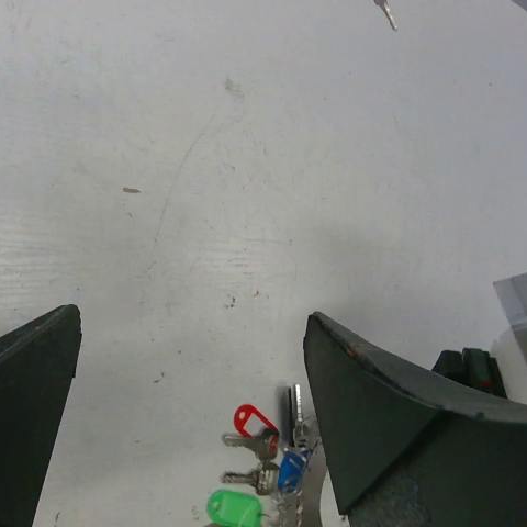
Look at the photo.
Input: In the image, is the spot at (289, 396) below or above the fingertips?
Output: Below
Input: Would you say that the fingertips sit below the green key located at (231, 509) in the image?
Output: No
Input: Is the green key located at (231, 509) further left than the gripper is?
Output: No
